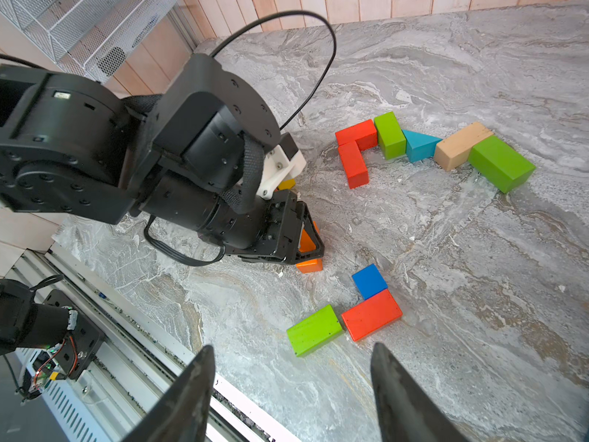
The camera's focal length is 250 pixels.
(1) Is the spot at pixel x=195, y=226 nearer than 40 centimetres to the camera or not?
Solution: Yep
(2) From this vantage point, how far off is the spot at pixel x=156, y=340, in cm? Round it. Digits only.
Solution: 38
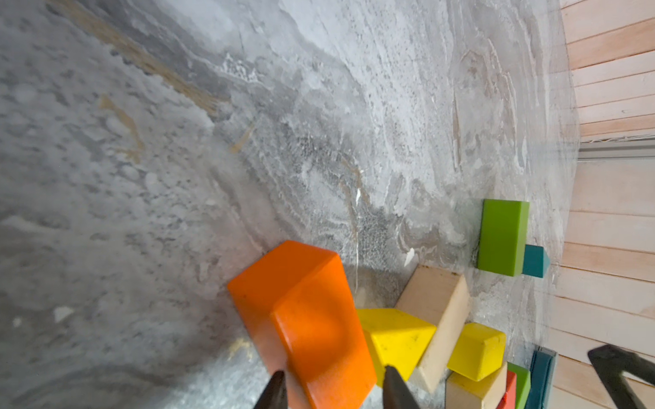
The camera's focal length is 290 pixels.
(3) Is the spot at pixel x=233, y=327 nearer than 6.8 centimetres to the camera or not?
Solution: Nope
(4) From this vantage point, how far off is the spot at pixel x=540, y=391, in cm? Round it. Digits only.
Solution: 44
